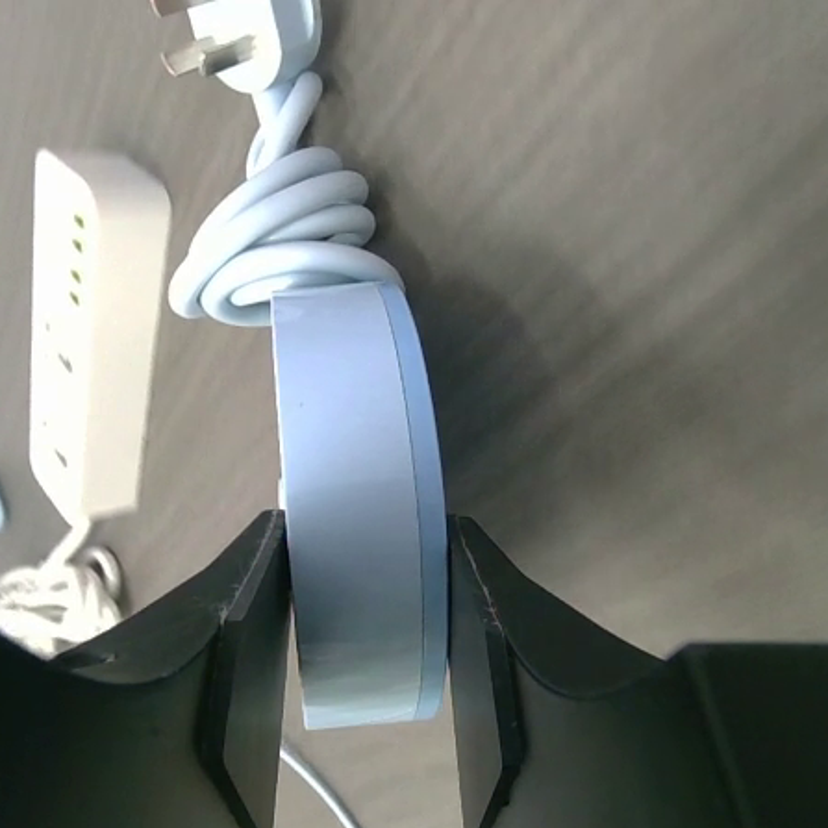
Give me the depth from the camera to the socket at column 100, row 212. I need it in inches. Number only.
10.0
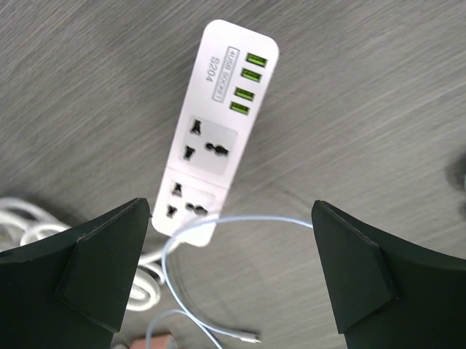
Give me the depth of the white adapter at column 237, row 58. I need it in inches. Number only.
6.9
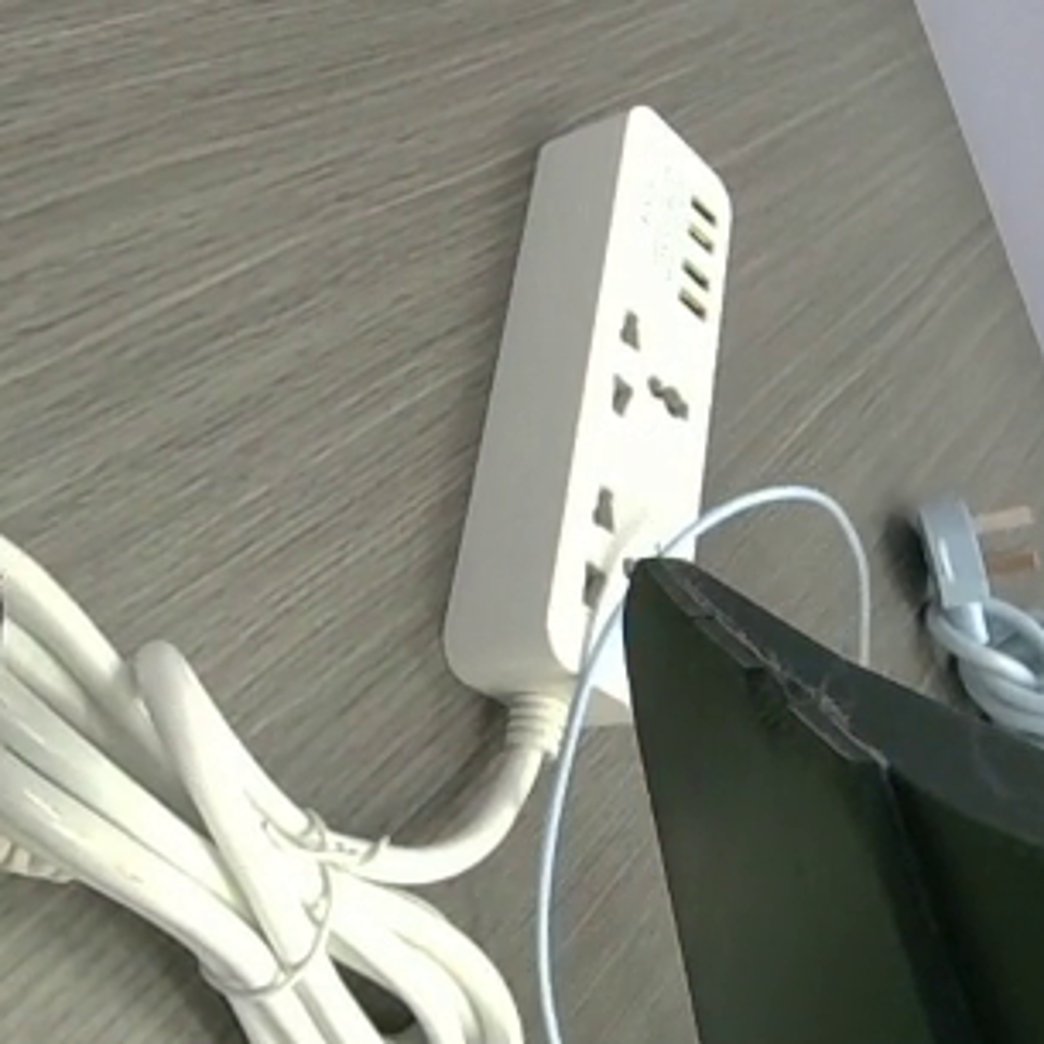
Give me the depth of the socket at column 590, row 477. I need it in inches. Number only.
12.0
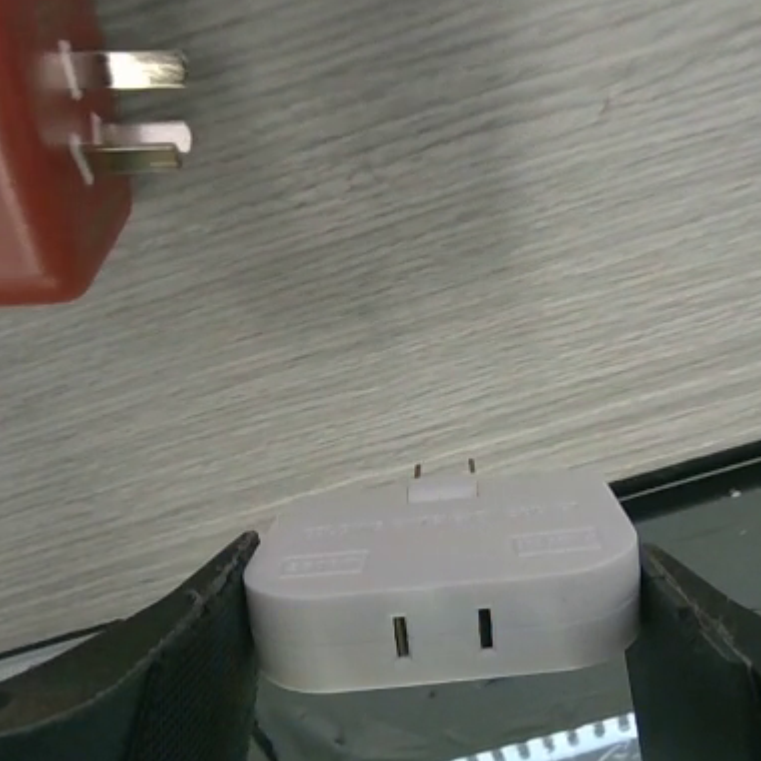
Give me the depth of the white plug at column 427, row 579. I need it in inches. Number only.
4.6
